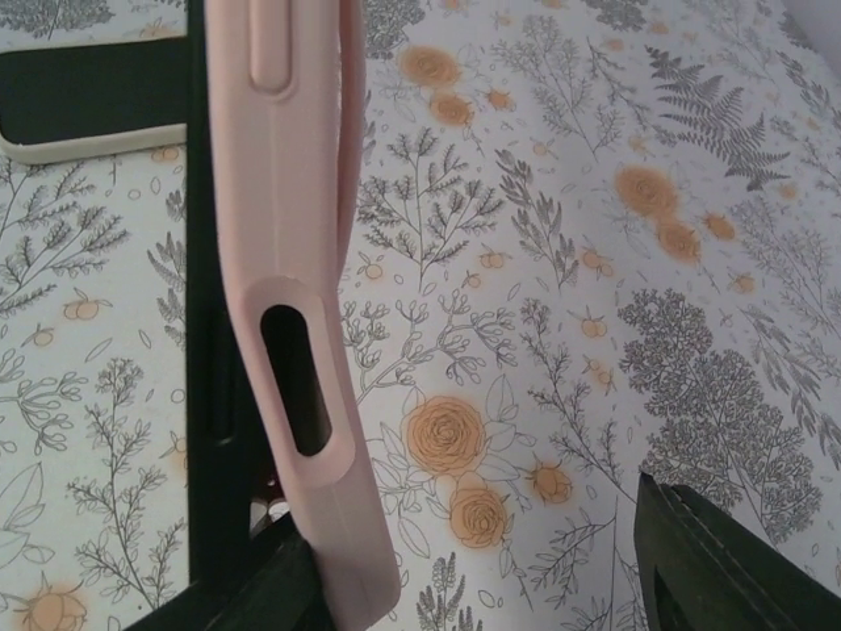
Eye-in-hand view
1. Is a small leftward camera yaw a good way to centre the pink case at [279, 40]?
Yes.
2. If the phone at [86, 99] were pushed sideways toward the image's nearest edge, would it go right or left?
Left.
